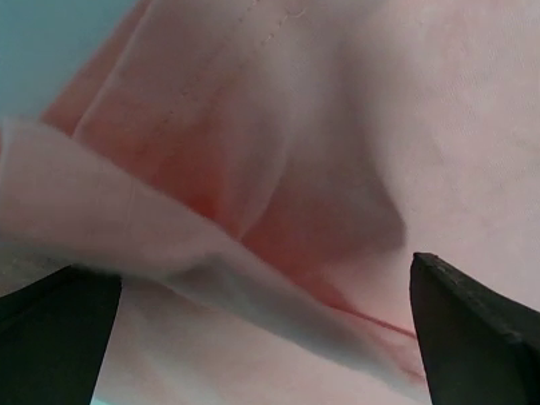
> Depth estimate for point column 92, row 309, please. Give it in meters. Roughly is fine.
0.13 m
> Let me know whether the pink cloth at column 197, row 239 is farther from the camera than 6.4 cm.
yes
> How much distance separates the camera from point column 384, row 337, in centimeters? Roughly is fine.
18 cm
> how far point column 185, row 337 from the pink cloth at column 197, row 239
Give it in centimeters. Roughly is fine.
5 cm
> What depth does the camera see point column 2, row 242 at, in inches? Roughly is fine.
5 in
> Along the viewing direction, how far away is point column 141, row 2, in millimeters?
112 mm
